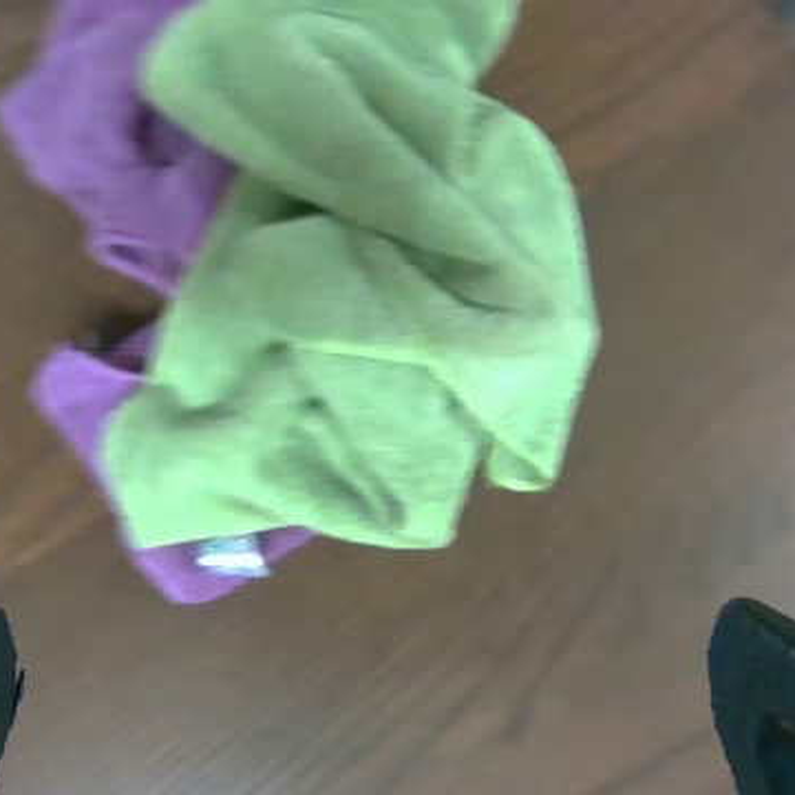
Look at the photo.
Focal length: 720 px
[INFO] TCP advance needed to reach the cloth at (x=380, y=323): 19 cm
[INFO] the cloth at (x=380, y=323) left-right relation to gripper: right
